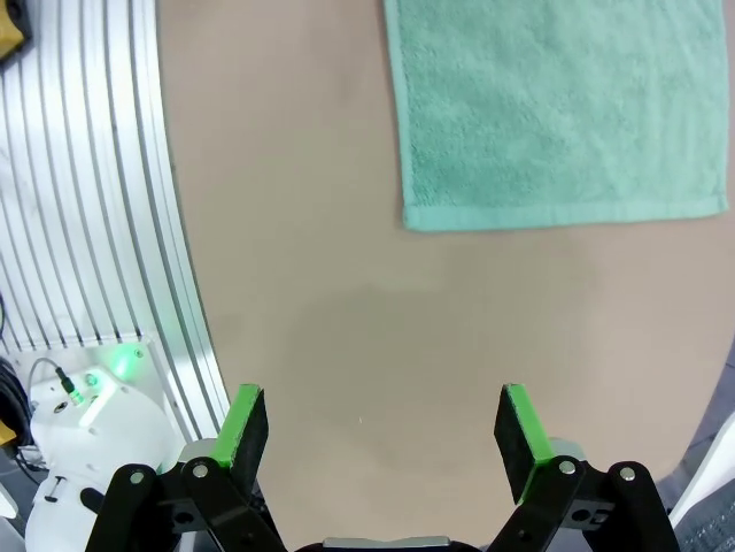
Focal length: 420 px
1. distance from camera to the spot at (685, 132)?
10.7 in.
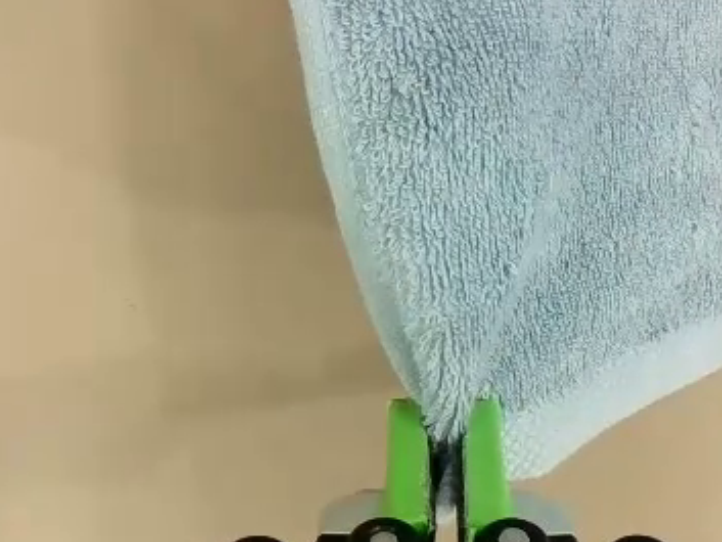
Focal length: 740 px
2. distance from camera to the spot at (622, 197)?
7.2 in.
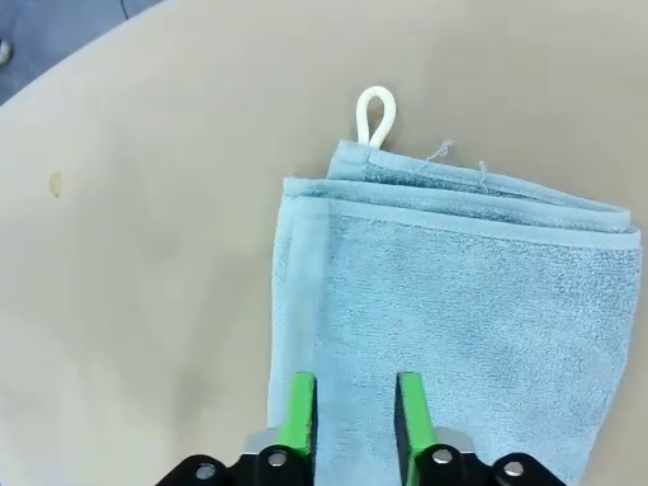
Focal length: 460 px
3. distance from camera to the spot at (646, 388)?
7.6 in.
